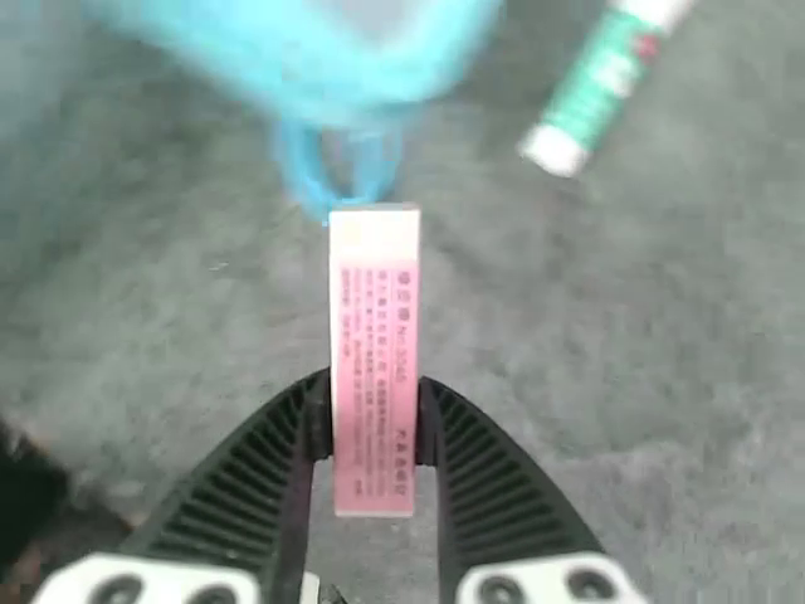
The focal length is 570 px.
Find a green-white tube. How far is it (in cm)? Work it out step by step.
Position in the image: (605, 81)
Endpoints: (577, 58), (630, 93)
Size in pixels = sqrt((630 - 577)^2 + (93 - 58)^2) = 64 px
Physical size: about 2.6 cm
Depth = focal length * physical size / size in pixels = 570 * 2.6 / 64 = 23.2 cm
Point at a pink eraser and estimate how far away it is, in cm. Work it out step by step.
Position in the image: (375, 326)
Endpoints: (375, 205), (375, 516)
Size in pixels = 516 - 205 = 311 px
Physical size: about 6.7 cm
Depth = focal length * physical size / size in pixels = 570 * 6.7 / 311 = 12.3 cm
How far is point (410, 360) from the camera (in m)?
0.118
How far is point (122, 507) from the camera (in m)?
0.266
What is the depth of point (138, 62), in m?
0.213
